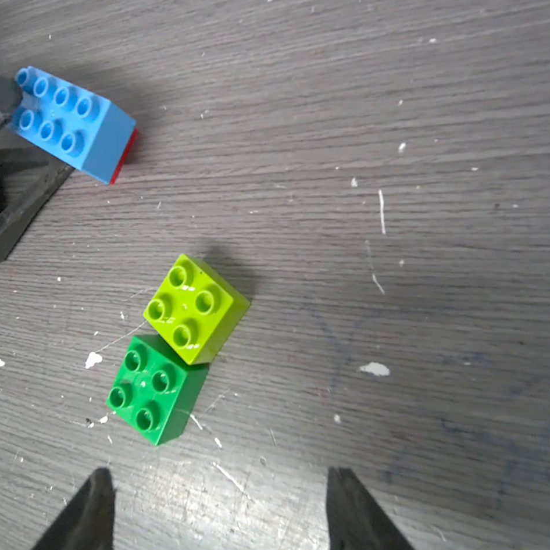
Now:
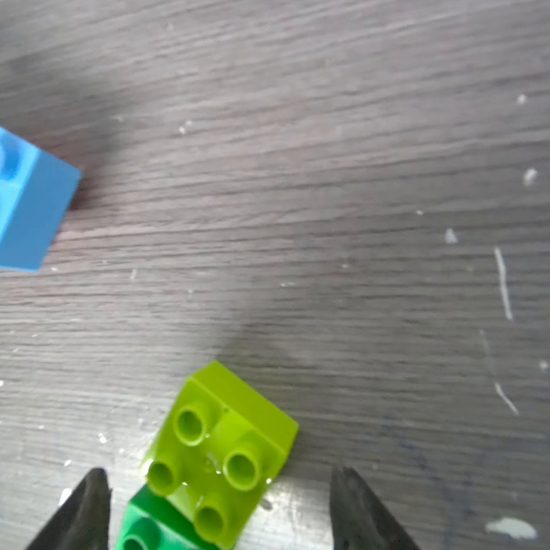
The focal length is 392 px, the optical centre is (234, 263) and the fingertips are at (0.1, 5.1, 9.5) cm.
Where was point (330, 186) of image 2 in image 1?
[286, 151]
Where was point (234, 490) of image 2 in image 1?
[197, 316]
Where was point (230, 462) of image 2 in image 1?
[197, 298]
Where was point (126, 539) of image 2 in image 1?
[128, 354]
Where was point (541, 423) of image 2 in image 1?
[397, 299]
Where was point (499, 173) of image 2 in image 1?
[385, 145]
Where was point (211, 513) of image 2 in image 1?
[182, 331]
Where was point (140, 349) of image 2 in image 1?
[156, 254]
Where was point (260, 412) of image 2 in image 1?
[224, 284]
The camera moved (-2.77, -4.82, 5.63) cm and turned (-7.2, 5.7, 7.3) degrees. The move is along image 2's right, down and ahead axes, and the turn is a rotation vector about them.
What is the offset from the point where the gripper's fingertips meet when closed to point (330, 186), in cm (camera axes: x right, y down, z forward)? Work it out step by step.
Match in image 1: (286, 151)
Lens distortion: small
Corrected for the turn = (286, 151) rotated by (7.2, -5.7, -7.3) degrees = (230, 93)
Disparity in x = 230 - 330 = -100 px
Pixels from centre = 230 - 234 = -4 px
Depth = (focal length * move right - pixels from centre * move ahead) / disparity = (392 * (-2.77) - (-4) * 5.63) / (-100) = (-1085.84 - (-22.52)) / (-100) = -1063.32 / (-100) = 10.6 cm
Right of the camera = (x - centre x) * depth / focal length = (330 - 234) * 10.6 / 392 = 2.6 cm
Down from the camera = (y - centre y) * depth / focal length = (186 - 263) * 10.6 / 392 = -2.1 cm
Offset = (right, down, depth) - fingertips = (2.6, -2.1, 10.6) - (0.1, 5.1, 9.5) = (2.5, -7.2, 1.1) cm
Is that point where the fingertips would close? no
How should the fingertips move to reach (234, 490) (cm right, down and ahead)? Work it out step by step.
Match in image 1: (197, 316)
Lens distortion: small
Corrected for the turn = (197, 316) rotated by (7.2, -5.7, -7.3) degrees = (162, 274)
Disparity in y = 274 - 490 = -216 px
Pixels from centre = 274 - 263 = 11 px
Depth = (focal length * move down - pixels from centre * move ahead) / disparity = (392 * (-4.82) - 11 * 5.63) / (-216) = (-1889.44 - 61.93) / (-216) = -1951.37 / (-216) = 9.0 cm
Right of the camera ≈ 0.0 cm
Down from the camera ≈ 4.9 cm
Offset = (right, down, depth) - fingertips = (0.0, 4.9, 9.0) - (0.1, 5.1, 9.5) = (-0.1, -0.2, -0.5) cm
Is that point where the fingertips would close? yes
